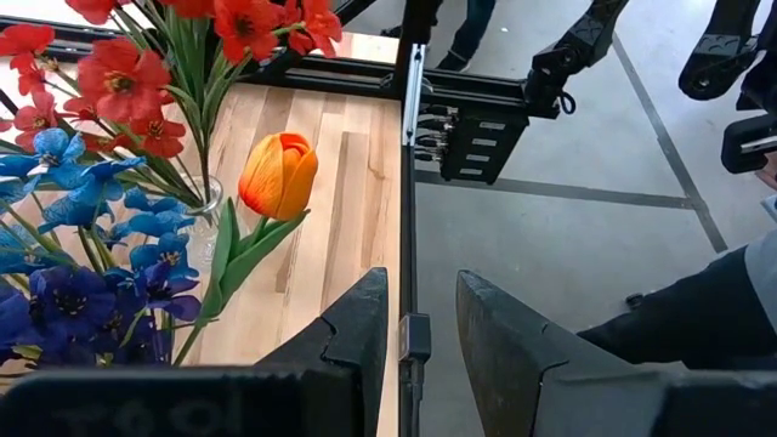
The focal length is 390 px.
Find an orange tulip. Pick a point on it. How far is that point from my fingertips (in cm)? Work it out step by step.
Where the fingertips would meet: at (427, 290), depth ≈ 11.0 cm
Orange tulip: at (282, 165), depth ≈ 17.9 cm
Ahead = object depth − fingertip depth = 17.9 − 11.0 = 6.9 cm
Right of the fingertips ≈ -6.0 cm
Down from the fingertips ≈ -4.5 cm
Distance = √(ahead² + right² + down²) = √(6.9² + (-6.0)² + (-4.5)²) = 10.2 cm
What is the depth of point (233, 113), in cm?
62.8
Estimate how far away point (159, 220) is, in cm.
21.7
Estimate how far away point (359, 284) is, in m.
0.093
